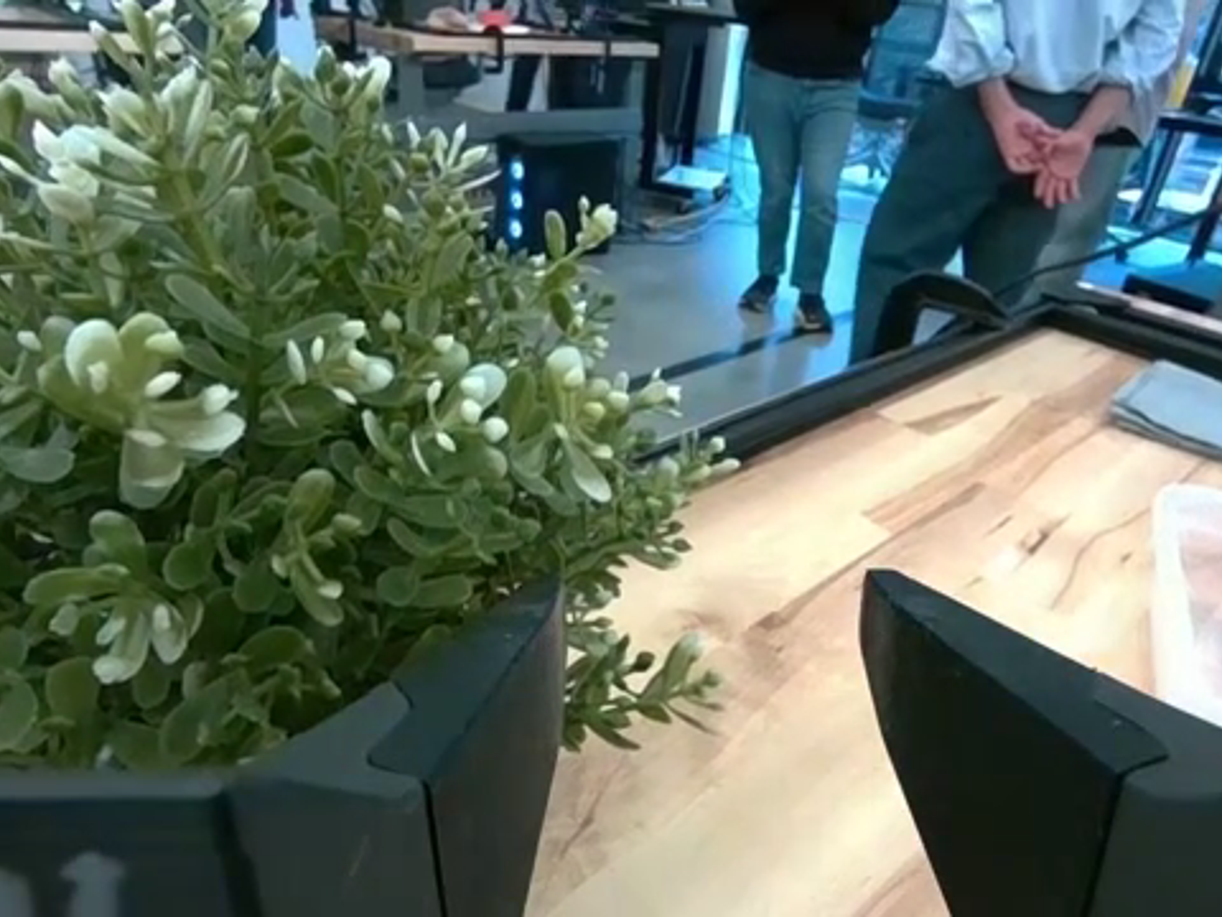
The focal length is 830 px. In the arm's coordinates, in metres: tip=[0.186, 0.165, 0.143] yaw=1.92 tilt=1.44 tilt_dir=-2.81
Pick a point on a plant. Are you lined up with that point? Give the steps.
Plant: at (227, 429)
Spot straight below the gripper: below the image
Offset right in the image ≈ -0.055 m
Offset up in the image ≈ -0.012 m (measured in the arm's xy plane; from this camera angle, the point appears above the landing spot)
Image right, in the arm's axes = (cos(yaw), sin(yaw)) = (cos(1.92), sin(1.92)) = (-0.342, 0.940)
Image up, in the arm's axes = (-sin(yaw), cos(yaw)) = (-0.940, -0.342)
Move = offset right * image right + offset up * image up = -0.055 * (-0.342, 0.940) + (-0.012) * (-0.940, -0.342) = (0.030, -0.048) m
New position = tip + move = (0.186, 0.165) + (0.030, -0.048) = (0.216, 0.117) m
Length of the move = sqrt(0.030^2 + (-0.048)^2) = 0.057 m
Lined up (within 0.02 m)? 0.057 >= 0.02, so no
